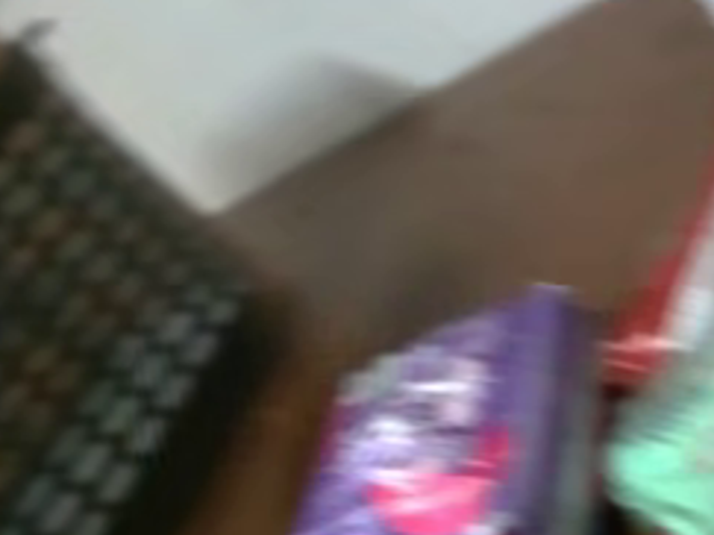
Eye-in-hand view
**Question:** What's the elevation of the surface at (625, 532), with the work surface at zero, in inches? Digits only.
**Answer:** 0.0

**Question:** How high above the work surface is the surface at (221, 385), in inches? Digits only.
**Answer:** 1.0

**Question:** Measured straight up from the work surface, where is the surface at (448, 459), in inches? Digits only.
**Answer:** 2.3

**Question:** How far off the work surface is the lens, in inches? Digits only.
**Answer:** 9.5

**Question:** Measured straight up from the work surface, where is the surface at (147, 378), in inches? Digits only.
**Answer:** 3.0

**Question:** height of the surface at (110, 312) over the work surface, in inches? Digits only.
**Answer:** 4.8

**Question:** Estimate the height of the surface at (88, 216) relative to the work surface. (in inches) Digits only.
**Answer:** 6.7

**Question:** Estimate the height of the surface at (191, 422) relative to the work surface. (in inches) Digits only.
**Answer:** 1.2

